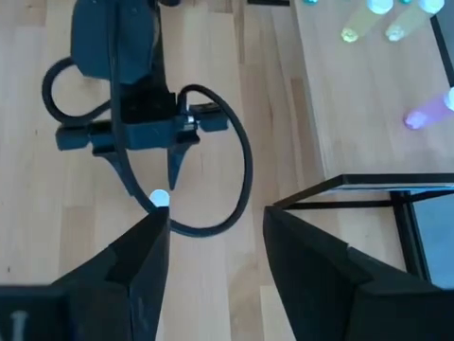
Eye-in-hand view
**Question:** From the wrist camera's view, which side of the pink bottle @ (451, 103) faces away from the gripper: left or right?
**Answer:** Right

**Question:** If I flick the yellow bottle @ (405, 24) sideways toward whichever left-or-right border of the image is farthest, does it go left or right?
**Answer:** Left

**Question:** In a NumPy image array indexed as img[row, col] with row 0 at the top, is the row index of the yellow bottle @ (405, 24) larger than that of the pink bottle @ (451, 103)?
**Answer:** No

